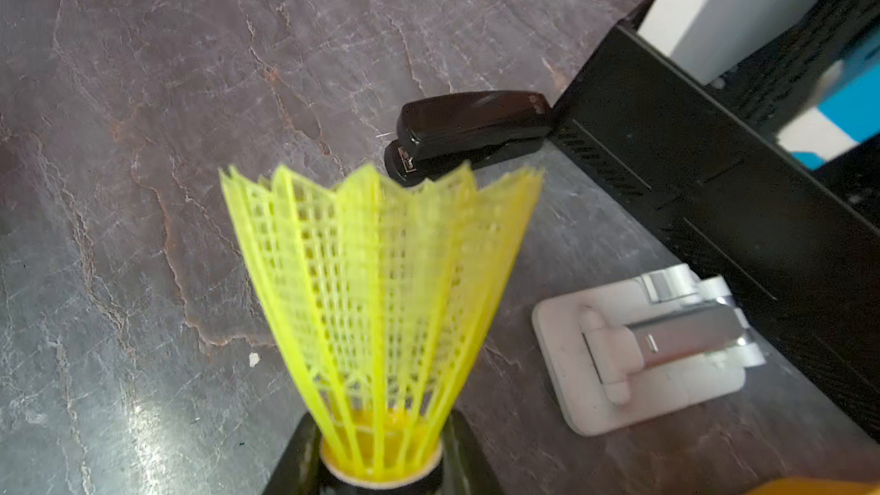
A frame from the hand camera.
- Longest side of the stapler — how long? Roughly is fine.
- 10 centimetres
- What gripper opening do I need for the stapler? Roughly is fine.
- 5 centimetres
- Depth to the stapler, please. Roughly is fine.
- 23 centimetres
